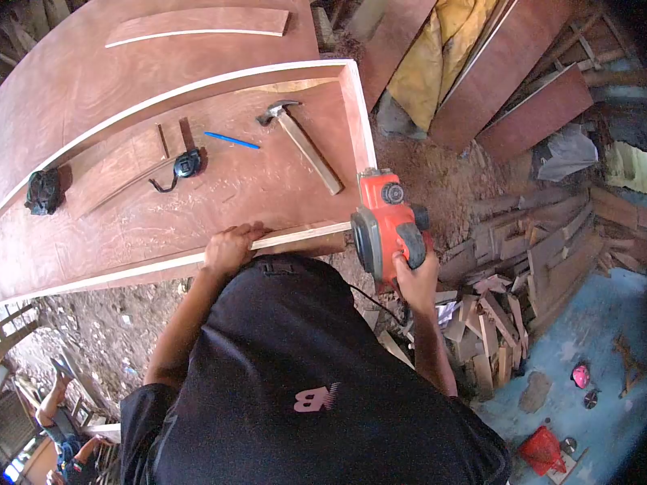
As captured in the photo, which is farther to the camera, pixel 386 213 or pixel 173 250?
pixel 173 250

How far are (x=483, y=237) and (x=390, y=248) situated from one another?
68.78 inches

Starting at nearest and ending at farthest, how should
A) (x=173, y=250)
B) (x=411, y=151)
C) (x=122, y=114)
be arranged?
(x=122, y=114) < (x=173, y=250) < (x=411, y=151)

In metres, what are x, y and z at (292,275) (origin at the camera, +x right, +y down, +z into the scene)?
(-0.052, 0.055, 0.410)

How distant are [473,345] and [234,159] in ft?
6.462

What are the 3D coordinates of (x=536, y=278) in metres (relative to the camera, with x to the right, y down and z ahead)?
(1.780, 0.289, 1.481)

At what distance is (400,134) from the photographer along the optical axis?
4.698 ft

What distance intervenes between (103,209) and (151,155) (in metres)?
0.248

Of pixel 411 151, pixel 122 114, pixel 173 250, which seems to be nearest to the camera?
pixel 122 114

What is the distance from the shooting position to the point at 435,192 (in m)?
1.671

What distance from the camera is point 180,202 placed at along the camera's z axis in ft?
1.729

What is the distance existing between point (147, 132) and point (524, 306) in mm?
2444

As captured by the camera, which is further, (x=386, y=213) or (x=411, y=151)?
(x=411, y=151)

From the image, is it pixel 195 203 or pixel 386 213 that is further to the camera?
pixel 195 203

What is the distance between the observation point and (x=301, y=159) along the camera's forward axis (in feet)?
1.824

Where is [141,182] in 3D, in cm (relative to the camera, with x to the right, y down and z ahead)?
(-45.2, -15.4, 48.5)

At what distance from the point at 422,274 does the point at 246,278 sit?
11.59 inches

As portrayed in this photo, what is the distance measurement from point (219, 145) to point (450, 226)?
5.713 ft

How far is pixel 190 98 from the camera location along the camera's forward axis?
43.1 centimetres

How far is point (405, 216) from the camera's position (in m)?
0.444

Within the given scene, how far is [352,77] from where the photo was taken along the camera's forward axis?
0.451 meters

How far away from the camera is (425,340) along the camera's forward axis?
38.8 cm

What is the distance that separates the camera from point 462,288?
164.4 centimetres
